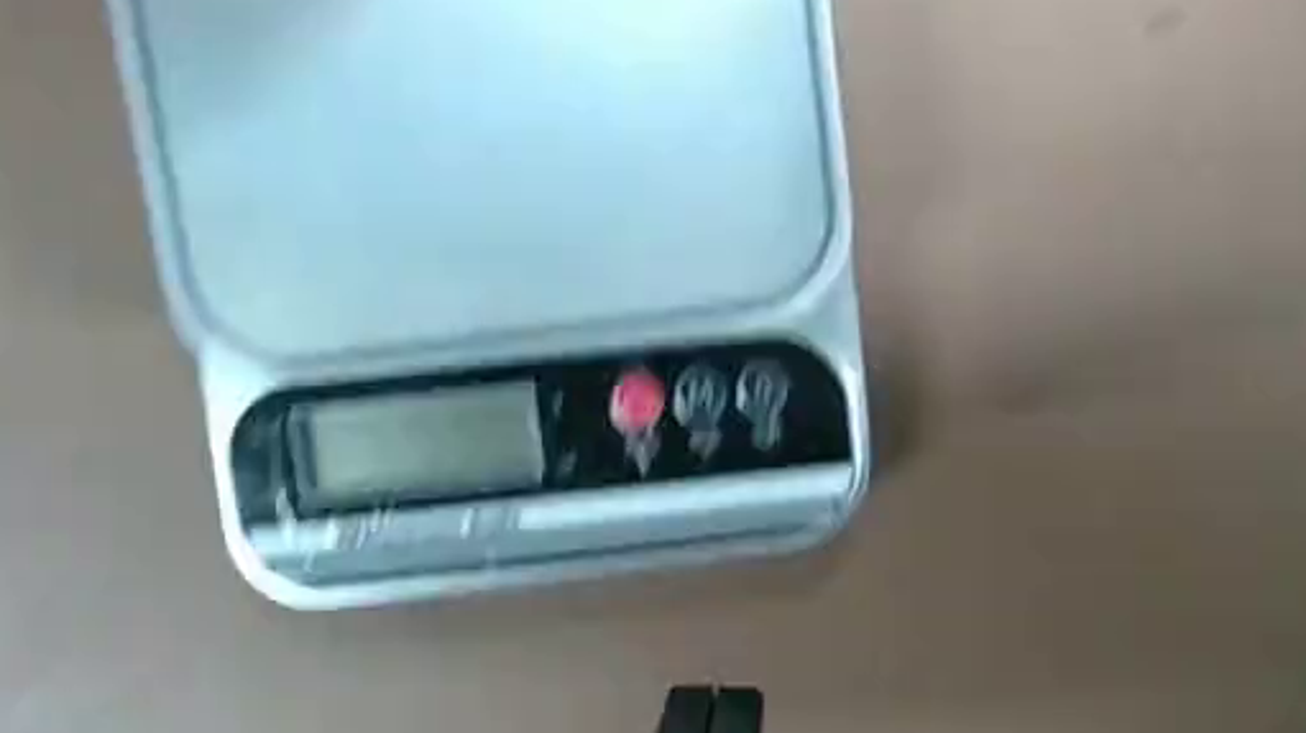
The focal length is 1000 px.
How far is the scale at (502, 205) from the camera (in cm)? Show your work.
Real size ≈ 14.5 cm
Edge pixels: (148, 224), (842, 134)
Size in the image = √((842 - 148)² + (224 - 134)²) = 700 px
Distance from the camera = focal length × real size / size in the image = 1000 × 14.5 / 700 = 20.7 cm
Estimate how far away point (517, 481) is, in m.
0.230
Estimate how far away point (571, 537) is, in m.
0.233
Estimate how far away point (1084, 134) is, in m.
0.254
